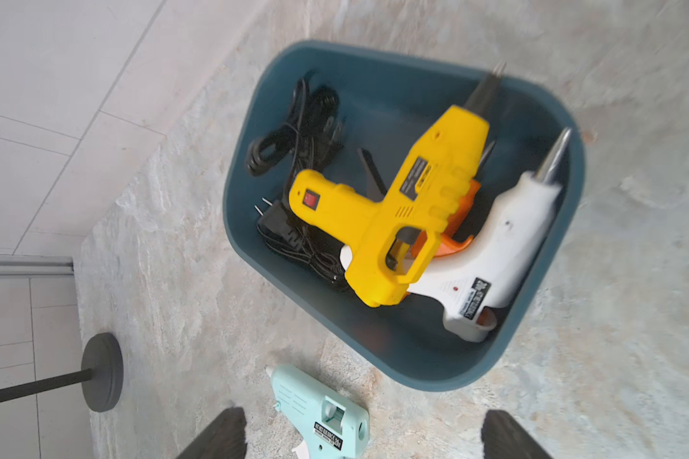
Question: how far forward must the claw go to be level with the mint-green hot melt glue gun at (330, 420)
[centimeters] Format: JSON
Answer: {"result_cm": 11.8}

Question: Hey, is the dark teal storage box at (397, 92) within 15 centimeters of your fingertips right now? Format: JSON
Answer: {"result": false}

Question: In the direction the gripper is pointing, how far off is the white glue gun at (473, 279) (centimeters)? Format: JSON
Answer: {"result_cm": 9.8}

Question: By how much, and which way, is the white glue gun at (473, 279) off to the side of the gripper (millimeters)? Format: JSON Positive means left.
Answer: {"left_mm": -64}

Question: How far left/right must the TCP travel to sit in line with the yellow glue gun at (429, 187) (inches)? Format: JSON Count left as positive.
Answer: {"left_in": -1.3}

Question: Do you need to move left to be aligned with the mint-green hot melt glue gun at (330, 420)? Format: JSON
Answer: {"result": true}

